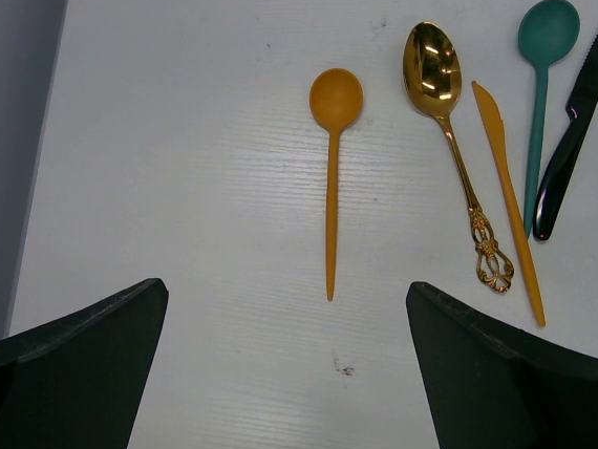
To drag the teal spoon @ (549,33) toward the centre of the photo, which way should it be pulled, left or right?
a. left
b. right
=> a.
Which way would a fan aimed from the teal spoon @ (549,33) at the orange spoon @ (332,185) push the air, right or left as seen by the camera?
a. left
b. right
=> a.
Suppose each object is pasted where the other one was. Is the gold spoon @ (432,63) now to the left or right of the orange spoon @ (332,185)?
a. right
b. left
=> b.
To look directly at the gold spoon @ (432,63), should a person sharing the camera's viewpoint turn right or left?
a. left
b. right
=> b.
